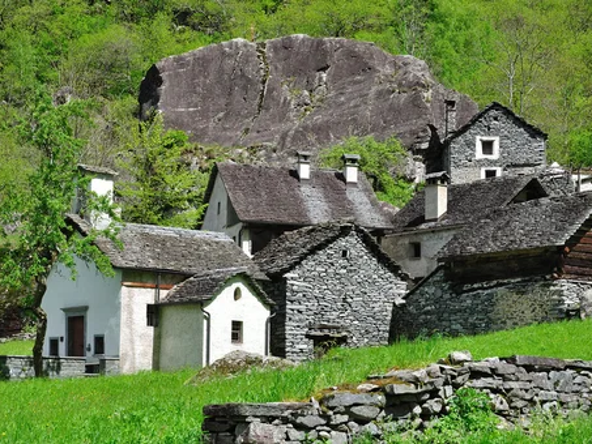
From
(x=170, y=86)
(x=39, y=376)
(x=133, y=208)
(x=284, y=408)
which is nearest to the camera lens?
(x=284, y=408)

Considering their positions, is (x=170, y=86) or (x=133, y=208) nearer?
(x=133, y=208)

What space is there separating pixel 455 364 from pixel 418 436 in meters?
1.36

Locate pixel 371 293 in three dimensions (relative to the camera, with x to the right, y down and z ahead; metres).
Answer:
(2.84, 2.67, 41.54)

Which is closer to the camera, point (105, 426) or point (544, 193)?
point (105, 426)

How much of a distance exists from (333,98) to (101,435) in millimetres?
56327

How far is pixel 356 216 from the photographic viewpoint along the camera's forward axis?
163ft

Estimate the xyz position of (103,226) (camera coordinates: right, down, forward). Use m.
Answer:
(-6.97, 0.17, 40.26)

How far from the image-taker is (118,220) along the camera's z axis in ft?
120

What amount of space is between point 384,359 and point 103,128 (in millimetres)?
63707

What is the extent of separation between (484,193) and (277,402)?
116 ft

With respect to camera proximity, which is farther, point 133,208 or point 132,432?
point 133,208

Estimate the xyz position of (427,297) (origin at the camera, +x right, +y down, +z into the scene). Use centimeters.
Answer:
(478, 272, 4006)

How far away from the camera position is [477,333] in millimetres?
37118

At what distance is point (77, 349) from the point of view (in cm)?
3986

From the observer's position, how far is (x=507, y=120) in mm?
61581

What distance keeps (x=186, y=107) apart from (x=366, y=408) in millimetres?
61331

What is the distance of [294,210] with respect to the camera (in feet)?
160

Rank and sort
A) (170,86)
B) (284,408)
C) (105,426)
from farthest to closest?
(170,86) → (105,426) → (284,408)

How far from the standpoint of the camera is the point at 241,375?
79.1 ft

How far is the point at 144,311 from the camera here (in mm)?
38222

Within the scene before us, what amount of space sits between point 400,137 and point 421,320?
86.9 feet

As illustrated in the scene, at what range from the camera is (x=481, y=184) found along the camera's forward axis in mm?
48823
